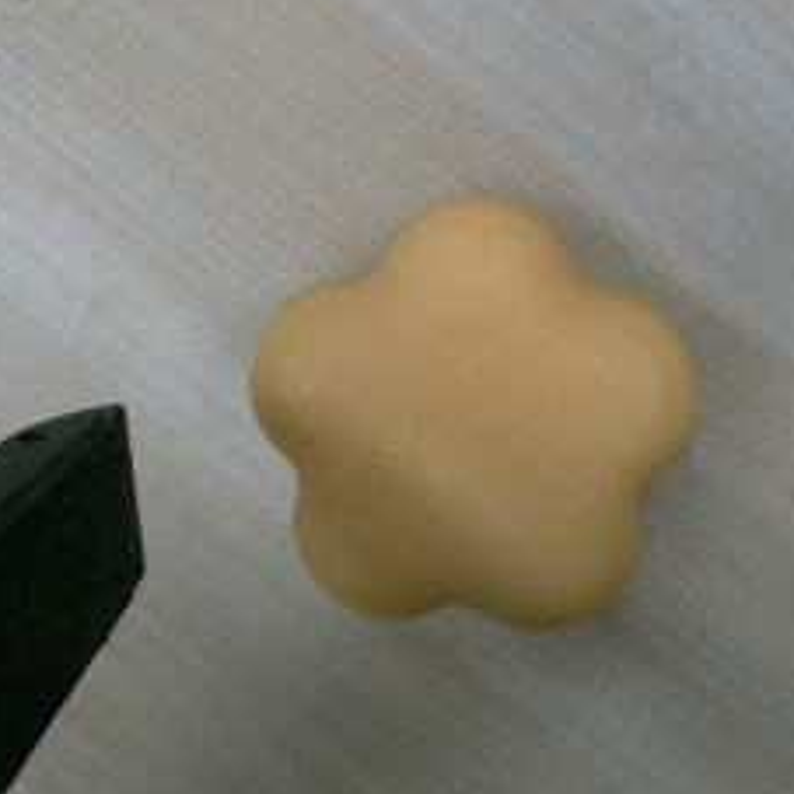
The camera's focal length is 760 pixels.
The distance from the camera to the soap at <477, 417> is 10.6 centimeters.
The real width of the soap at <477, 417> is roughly 6.2 centimeters.
